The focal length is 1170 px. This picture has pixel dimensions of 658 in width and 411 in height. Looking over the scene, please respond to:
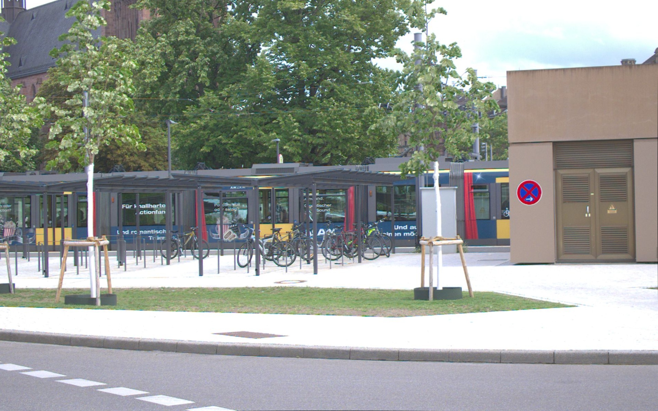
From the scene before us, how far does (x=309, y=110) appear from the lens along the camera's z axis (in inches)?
2877

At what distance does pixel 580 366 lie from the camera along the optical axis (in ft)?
36.5

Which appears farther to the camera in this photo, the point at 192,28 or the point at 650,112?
the point at 192,28

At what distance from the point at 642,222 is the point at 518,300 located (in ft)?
26.7

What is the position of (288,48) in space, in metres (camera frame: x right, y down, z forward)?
(-2.42, -9.46, 73.07)

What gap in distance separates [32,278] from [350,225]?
31.2 ft

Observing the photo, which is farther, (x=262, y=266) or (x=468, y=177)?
(x=468, y=177)

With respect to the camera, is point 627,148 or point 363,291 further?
point 627,148

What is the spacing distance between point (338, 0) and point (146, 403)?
227ft

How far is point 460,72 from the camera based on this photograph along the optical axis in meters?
21.6

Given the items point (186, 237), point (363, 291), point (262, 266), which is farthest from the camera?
point (186, 237)

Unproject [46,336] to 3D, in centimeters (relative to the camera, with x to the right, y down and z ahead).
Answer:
(-328, 158, 1375)

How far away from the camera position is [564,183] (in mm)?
27463

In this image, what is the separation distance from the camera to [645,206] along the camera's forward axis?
89.1 ft

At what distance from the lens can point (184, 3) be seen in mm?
79623

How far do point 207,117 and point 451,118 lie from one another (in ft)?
180

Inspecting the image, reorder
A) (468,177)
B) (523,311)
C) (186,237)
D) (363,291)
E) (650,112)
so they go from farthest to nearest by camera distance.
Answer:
(468,177) > (186,237) > (650,112) > (363,291) > (523,311)

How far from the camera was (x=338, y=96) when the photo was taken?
2995 inches

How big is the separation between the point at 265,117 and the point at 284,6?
7.20m

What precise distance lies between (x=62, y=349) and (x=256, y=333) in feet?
7.40

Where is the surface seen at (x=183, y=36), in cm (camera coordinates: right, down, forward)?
(-945, -1085, 7760)

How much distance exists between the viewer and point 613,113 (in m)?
27.0

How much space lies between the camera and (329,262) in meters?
33.0
